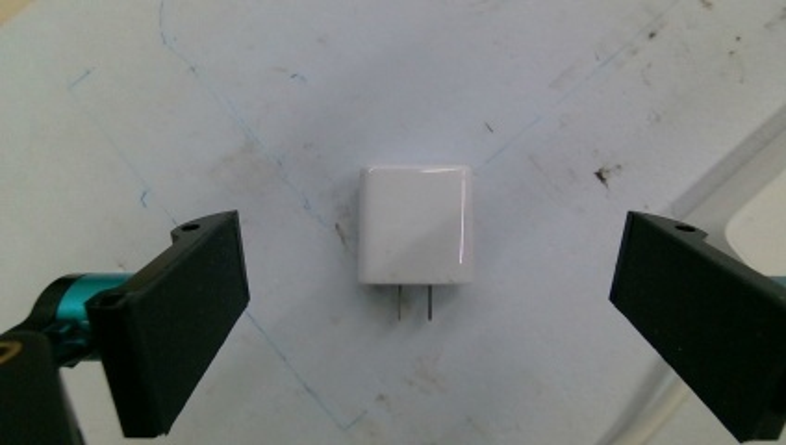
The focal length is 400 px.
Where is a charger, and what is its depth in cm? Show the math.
Pixel: (418, 225)
Endpoints: (358, 242), (471, 242)
Apparent span = 471 - 358 = 113 px
True span ≈ 4.6 cm
Depth = focal length * true span / apparent span = 400 * 4.6 / 113 = 16.3 cm
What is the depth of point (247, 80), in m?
0.20
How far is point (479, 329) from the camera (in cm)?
18.4
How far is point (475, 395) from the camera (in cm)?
18.1
